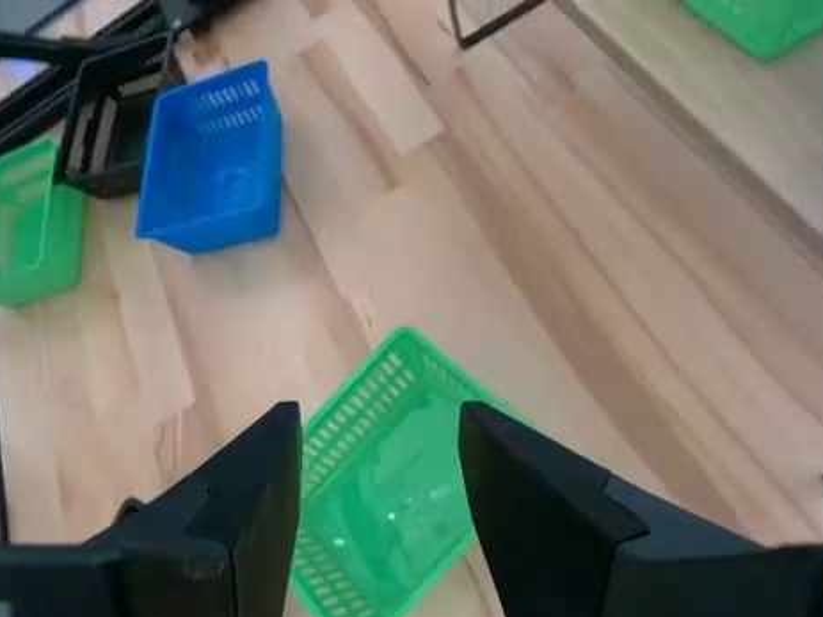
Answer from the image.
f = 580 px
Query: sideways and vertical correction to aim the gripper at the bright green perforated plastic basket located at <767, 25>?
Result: Right 15.4 cm / up 8.6 cm.
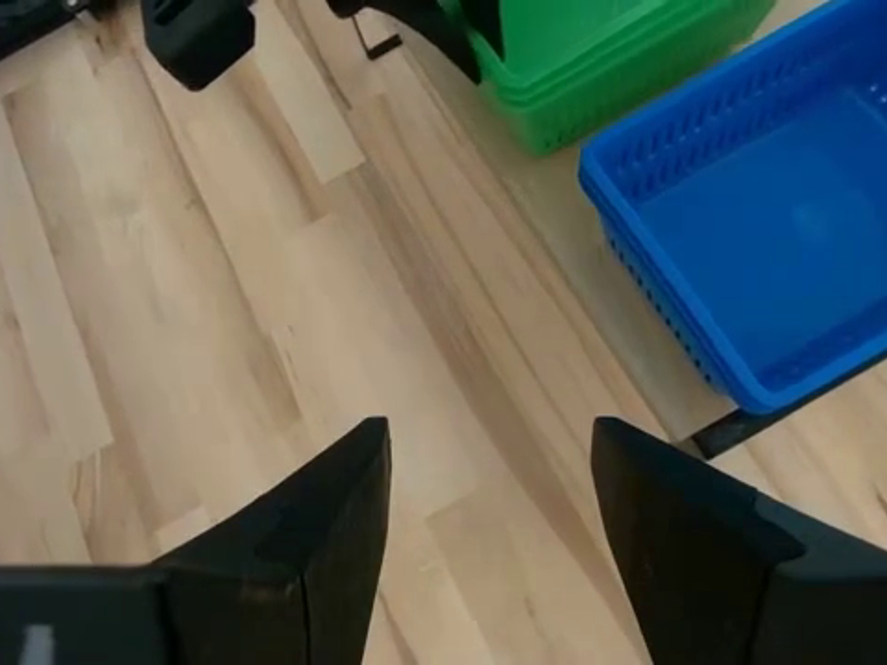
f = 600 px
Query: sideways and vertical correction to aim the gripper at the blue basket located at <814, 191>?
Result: Right 15.0 cm / up 2.4 cm.
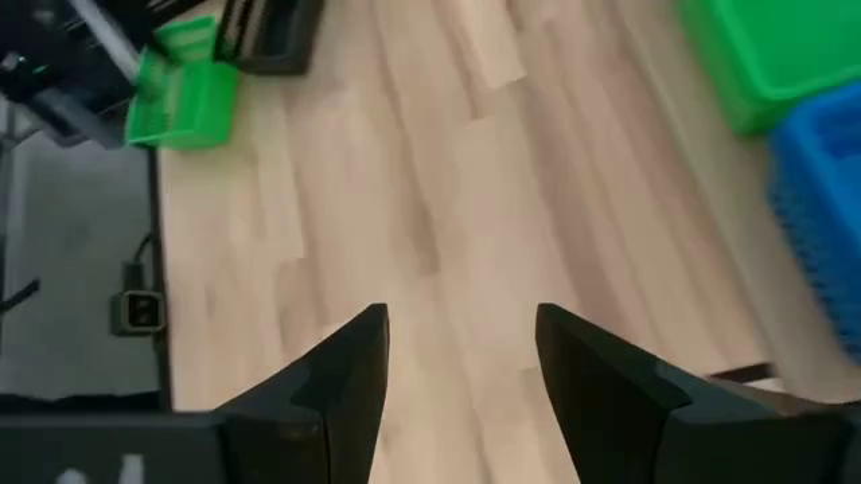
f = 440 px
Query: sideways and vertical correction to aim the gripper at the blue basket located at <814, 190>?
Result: Right 12.7 cm / up 2.0 cm.
